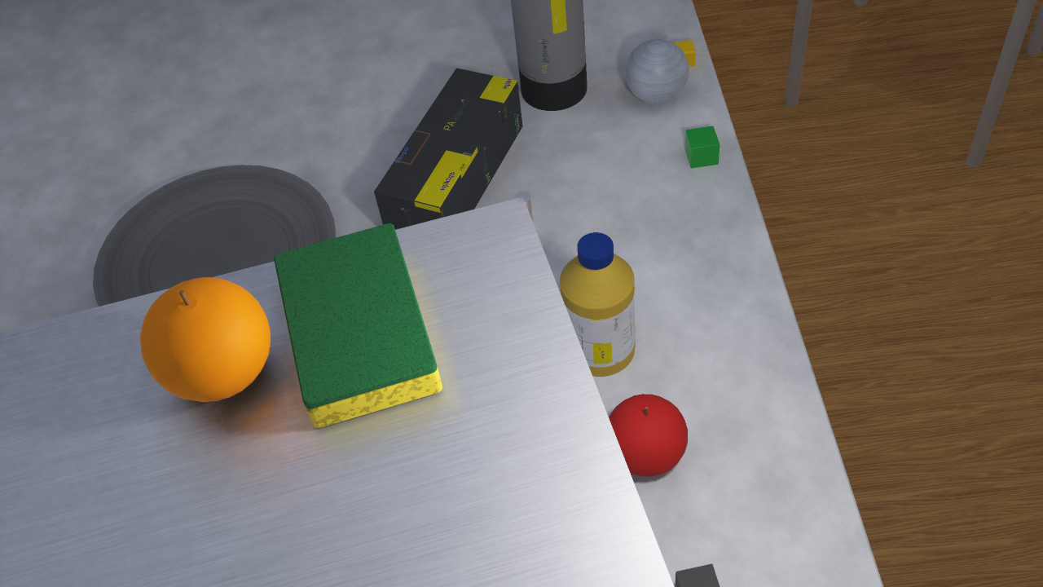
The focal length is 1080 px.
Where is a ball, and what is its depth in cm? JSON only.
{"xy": [657, 71], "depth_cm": 115.6}
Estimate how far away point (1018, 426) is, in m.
1.739
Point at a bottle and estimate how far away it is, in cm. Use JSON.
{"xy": [600, 304], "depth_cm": 90.6}
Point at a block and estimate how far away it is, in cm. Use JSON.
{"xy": [701, 147], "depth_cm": 111.8}
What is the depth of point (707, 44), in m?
2.399
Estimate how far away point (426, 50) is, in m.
1.304
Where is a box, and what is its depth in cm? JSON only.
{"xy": [452, 151], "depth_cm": 109.1}
